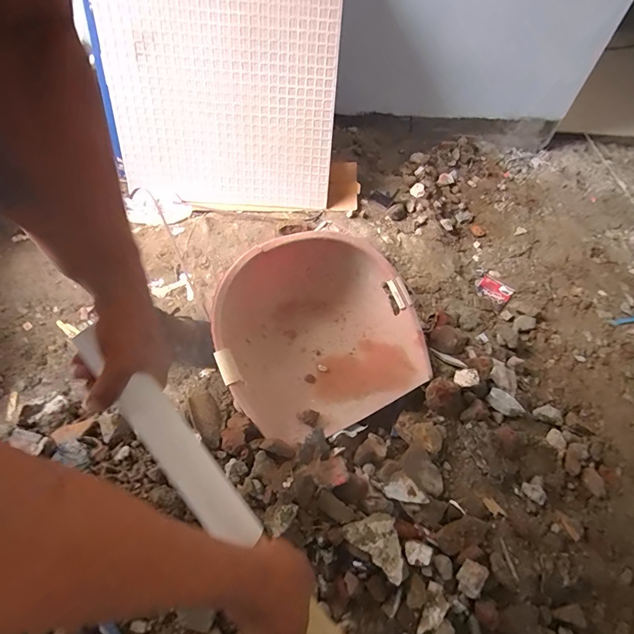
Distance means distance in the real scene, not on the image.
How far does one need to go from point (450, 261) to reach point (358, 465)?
26.65 inches

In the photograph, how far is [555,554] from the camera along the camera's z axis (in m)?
0.702

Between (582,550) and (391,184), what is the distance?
108.6 centimetres

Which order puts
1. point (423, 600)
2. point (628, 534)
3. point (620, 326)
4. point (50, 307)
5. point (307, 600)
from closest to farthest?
point (307, 600)
point (423, 600)
point (628, 534)
point (50, 307)
point (620, 326)

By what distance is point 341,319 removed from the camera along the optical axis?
91.9 centimetres

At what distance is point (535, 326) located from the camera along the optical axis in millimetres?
1049

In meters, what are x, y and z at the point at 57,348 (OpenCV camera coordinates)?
(-0.595, 0.072, 0.879)

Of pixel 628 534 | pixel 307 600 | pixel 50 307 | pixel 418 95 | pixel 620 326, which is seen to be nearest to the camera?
pixel 307 600

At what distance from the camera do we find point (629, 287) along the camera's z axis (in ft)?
3.713

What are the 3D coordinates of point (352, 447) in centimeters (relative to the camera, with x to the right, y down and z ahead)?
(6.9, 25.6, 75.3)

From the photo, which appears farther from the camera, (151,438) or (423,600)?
(423,600)

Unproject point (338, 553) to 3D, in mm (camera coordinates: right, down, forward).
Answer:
(37, 405, 657)

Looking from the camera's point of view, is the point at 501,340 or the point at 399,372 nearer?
the point at 399,372

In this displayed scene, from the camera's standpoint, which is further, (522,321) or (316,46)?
(522,321)

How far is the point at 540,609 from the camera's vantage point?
2.127ft

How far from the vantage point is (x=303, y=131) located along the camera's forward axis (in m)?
1.056

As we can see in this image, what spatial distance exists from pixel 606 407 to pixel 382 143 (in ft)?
3.458

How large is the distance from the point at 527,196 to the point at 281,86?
90.8 centimetres

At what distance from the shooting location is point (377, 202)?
122.4 cm

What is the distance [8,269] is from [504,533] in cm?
128.2

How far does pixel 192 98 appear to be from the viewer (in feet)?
3.325

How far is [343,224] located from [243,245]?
307 millimetres

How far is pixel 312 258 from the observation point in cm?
90.9
